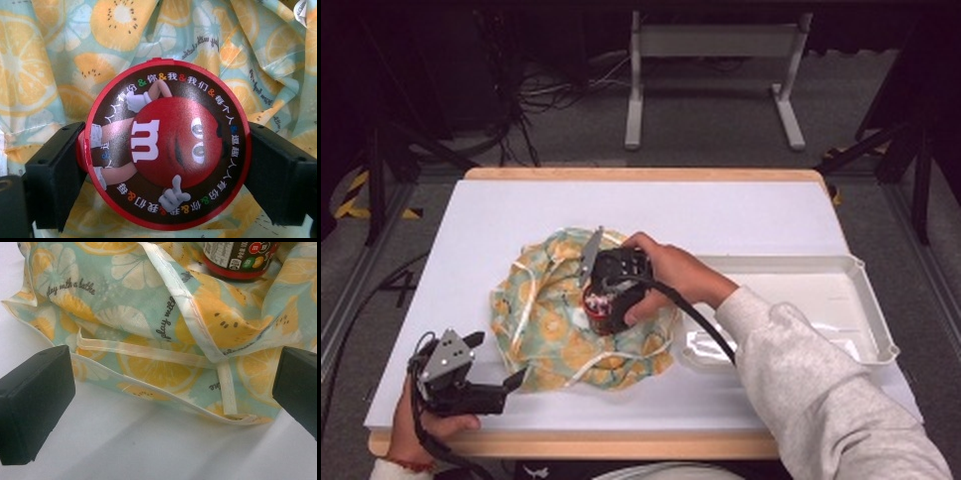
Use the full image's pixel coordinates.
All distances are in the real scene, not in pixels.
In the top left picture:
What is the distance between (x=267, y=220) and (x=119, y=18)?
0.504 feet

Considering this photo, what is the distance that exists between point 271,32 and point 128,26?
104mm

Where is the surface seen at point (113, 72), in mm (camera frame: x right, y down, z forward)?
(-30, -32, 143)

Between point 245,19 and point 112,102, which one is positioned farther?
point 245,19

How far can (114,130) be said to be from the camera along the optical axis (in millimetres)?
79

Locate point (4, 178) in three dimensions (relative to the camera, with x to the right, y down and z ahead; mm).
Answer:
(-46, 18, 61)

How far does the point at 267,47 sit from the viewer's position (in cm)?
16.5

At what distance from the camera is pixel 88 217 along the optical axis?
0.110 m

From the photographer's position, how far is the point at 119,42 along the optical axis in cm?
13.8

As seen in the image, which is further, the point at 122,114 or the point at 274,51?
the point at 274,51

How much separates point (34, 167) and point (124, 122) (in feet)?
0.109

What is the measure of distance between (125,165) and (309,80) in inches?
5.67

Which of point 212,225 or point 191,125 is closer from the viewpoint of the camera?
point 191,125

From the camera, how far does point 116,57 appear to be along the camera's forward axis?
5.50 inches

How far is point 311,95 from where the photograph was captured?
0.156 meters

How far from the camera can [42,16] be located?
128 mm

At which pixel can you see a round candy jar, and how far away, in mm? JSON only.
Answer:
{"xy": [165, 144], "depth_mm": 81}

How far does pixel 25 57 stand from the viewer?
10.6 centimetres
